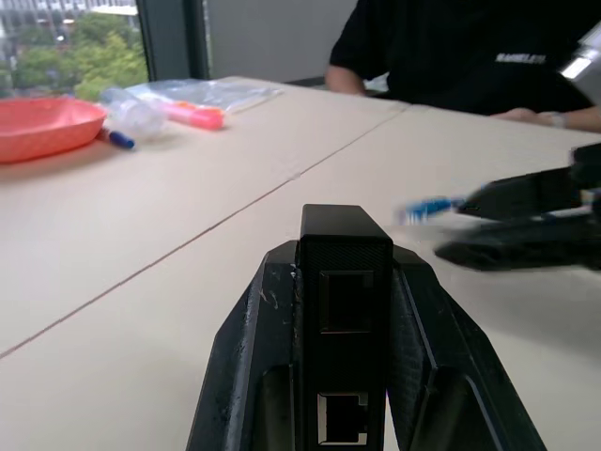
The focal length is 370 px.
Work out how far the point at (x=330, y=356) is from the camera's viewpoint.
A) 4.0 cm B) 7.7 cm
B) 7.7 cm

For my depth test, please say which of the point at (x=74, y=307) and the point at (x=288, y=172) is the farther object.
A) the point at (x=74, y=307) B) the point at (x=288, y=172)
B) the point at (x=288, y=172)

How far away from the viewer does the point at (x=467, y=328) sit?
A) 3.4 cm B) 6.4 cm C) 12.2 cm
B) 6.4 cm

